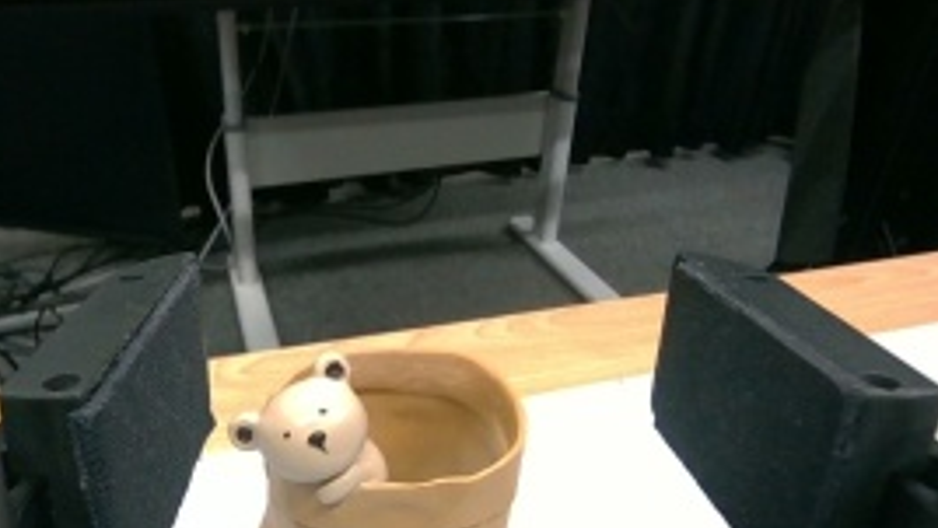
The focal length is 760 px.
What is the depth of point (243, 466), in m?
0.322
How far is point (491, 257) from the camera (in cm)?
189.9
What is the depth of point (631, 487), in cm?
31.2
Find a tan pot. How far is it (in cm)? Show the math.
Location: (393, 508)
Edges: (267, 507), (512, 507)
Size in pixels = 512 - 267 = 245 px
True size: about 7.1 cm
Distance = focal length * true size / size in pixels = 760 * 7.1 / 245 = 22.0 cm
